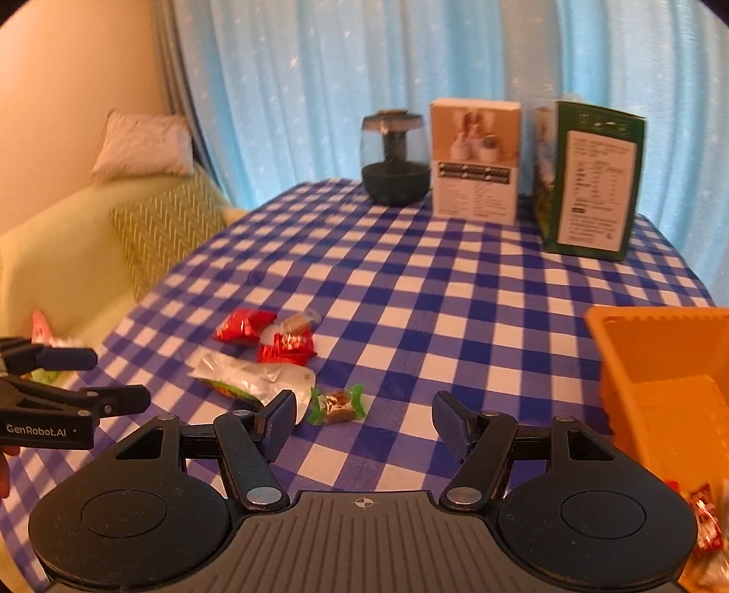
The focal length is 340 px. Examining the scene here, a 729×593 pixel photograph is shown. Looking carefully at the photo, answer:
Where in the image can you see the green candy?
(337, 404)

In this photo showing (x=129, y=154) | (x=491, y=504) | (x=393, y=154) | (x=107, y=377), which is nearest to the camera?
(x=491, y=504)

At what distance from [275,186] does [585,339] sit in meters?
1.194

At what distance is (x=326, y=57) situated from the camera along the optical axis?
29.55 inches

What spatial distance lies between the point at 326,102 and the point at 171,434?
1.013 m

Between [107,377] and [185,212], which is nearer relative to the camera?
[107,377]

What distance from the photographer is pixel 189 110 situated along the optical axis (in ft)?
3.718

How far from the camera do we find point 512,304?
0.329m

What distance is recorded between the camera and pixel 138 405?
0.594 ft

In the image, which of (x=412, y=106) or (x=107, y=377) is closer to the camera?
(x=107, y=377)

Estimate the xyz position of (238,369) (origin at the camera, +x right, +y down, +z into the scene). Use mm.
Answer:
(-105, 45, 272)

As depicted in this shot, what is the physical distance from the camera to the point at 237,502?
0.186 ft

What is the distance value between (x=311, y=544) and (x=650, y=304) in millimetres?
425

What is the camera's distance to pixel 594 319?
0.208m

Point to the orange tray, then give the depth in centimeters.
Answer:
(655, 347), 20.8 centimeters

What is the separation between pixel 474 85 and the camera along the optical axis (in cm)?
64.6

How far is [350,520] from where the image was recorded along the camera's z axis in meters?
0.051

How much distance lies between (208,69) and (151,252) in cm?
76.0

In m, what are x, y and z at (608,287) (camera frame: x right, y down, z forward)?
(0.290, -0.034, 0.326)
